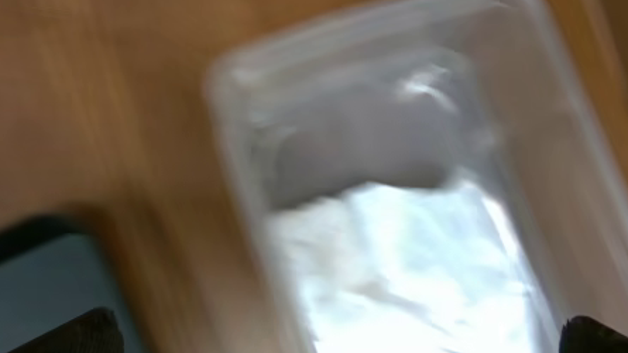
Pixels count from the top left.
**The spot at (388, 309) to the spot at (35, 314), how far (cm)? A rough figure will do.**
around 21 cm

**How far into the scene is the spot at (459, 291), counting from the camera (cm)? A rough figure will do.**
around 29 cm

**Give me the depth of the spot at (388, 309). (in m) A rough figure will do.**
around 0.28 m

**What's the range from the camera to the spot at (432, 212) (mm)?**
around 295 mm

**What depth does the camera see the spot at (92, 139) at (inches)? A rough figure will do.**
around 12 in

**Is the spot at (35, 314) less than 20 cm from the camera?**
no

